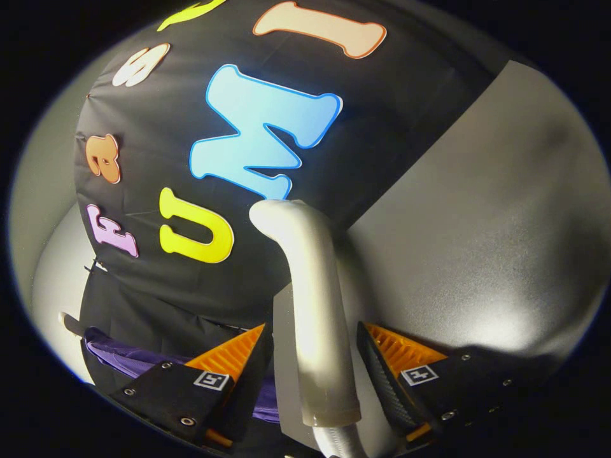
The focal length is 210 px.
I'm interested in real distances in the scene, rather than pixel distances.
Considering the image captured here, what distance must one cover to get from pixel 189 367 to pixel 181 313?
3.694 ft

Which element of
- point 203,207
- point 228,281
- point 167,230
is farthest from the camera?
point 228,281

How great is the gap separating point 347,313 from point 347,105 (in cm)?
41.2

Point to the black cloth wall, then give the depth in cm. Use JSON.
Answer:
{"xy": [183, 127], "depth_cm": 38.6}

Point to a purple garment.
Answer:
[132,359]

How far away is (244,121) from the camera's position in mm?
379

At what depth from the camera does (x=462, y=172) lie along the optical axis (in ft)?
0.37

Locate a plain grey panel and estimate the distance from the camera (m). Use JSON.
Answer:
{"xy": [470, 242], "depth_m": 0.096}

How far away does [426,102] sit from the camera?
305 millimetres

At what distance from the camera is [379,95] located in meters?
0.32

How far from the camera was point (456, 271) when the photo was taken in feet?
0.33

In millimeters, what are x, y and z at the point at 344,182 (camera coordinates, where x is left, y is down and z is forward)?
(-88, -125, 467)

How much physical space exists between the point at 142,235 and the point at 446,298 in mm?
920

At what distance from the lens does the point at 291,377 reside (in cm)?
20.6

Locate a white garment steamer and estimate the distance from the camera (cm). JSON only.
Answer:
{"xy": [314, 299], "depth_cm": 12.8}

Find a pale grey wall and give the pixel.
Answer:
(49, 254)

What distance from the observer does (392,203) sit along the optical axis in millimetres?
177

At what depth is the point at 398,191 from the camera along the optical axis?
6.87 inches

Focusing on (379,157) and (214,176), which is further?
(214,176)

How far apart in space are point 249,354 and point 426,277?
4.91 inches

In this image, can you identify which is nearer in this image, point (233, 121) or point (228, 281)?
point (233, 121)

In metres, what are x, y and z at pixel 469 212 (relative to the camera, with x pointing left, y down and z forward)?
(-0.103, -0.013, 0.102)
